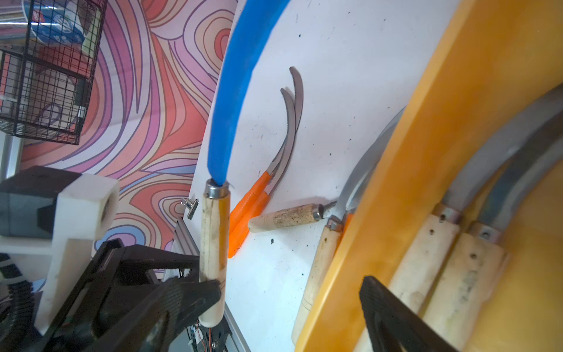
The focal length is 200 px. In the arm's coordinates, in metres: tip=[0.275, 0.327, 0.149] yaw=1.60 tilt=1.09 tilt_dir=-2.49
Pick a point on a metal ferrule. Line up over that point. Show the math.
Metal ferrule: at (446, 213)
Where the gripper would land: (354, 275)
Error right in the image ≈ 0.056 m
Error up in the image ≈ 0.040 m
Image right, in the arm's axes = (cos(yaw), sin(yaw)) = (cos(1.60), sin(1.60)) = (-0.029, 1.000)
Image up, in the arm's axes = (-sin(yaw), cos(yaw)) = (-1.000, -0.029)
Move = error right * image right + error up * image up = 0.056 * (-0.029, 1.000) + 0.040 * (-1.000, -0.029) = (-0.042, 0.055) m
New position = tip + move = (0.275, 0.327) + (-0.042, 0.055) = (0.233, 0.382) m
Distance to move = sqrt((-0.042)^2 + 0.055^2) = 0.069 m
Lined up already (within 0.02 m)? 0.069 >= 0.02, so no
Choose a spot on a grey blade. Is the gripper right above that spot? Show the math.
Grey blade: at (499, 207)
Where the gripper would land: (354, 275)
Error right in the image ≈ 0.082 m
Error up in the image ≈ 0.041 m
Image right, in the arm's axes = (cos(yaw), sin(yaw)) = (cos(1.60), sin(1.60)) = (-0.029, 1.000)
Image up, in the arm's axes = (-sin(yaw), cos(yaw)) = (-1.000, -0.029)
Move = error right * image right + error up * image up = 0.082 * (-0.029, 1.000) + 0.041 * (-1.000, -0.029) = (-0.043, 0.081) m
New position = tip + move = (0.275, 0.327) + (-0.043, 0.081) = (0.232, 0.408) m
Distance to move = sqrt((-0.043)^2 + 0.081^2) = 0.092 m
Lined up (within 0.02 m)? 0.092 >= 0.02, so no
